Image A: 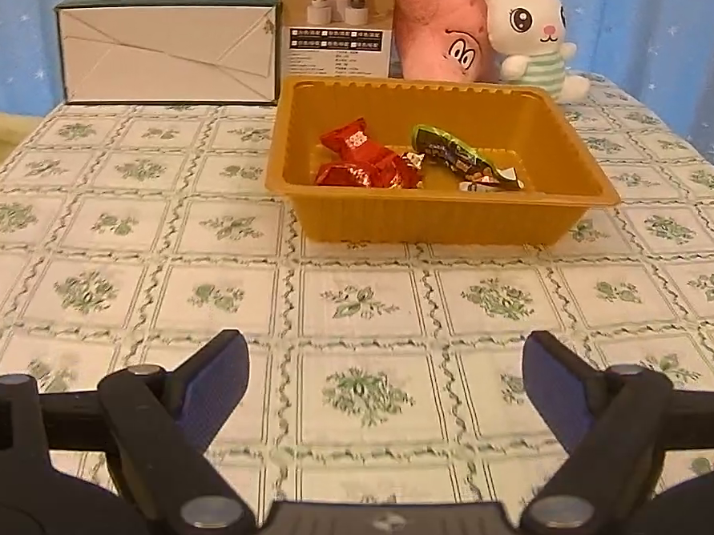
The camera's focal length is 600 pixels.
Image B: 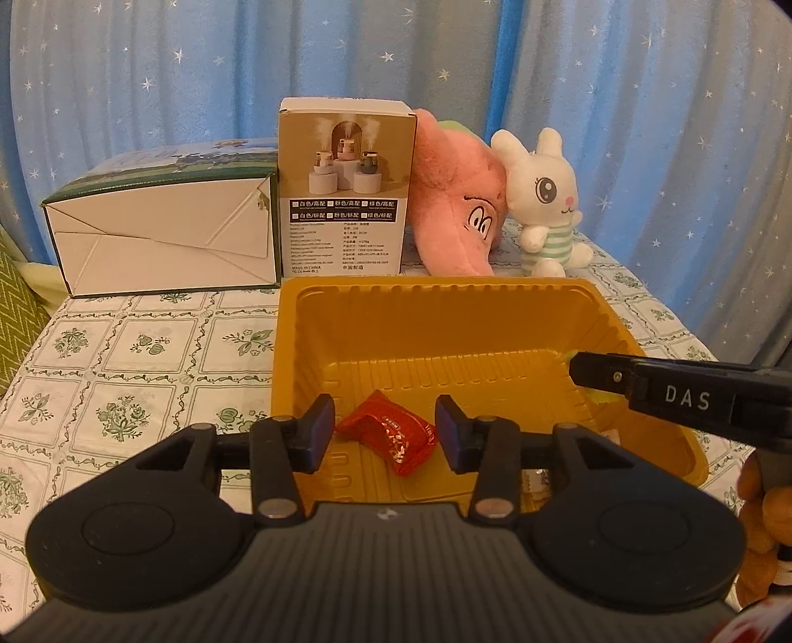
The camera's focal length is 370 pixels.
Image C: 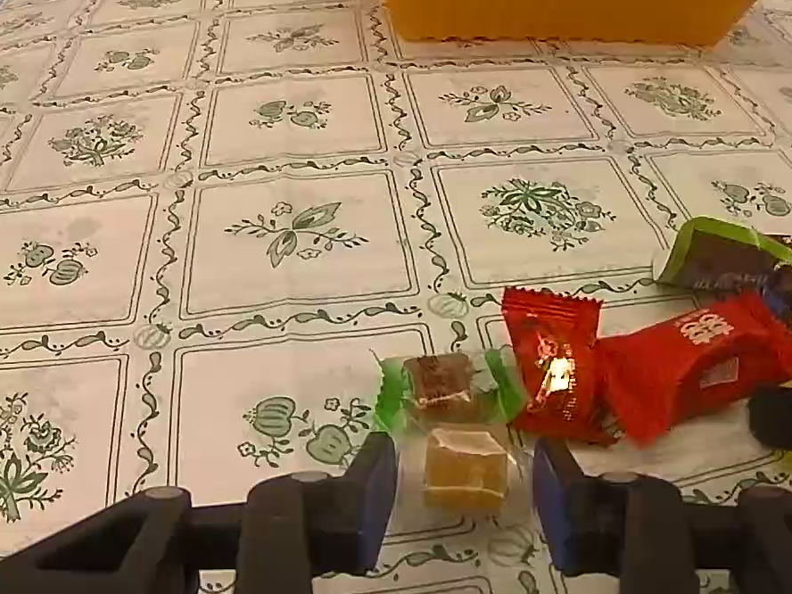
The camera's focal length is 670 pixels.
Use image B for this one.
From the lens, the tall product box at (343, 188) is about 0.352 metres away.
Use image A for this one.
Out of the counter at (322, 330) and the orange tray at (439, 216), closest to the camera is the counter.
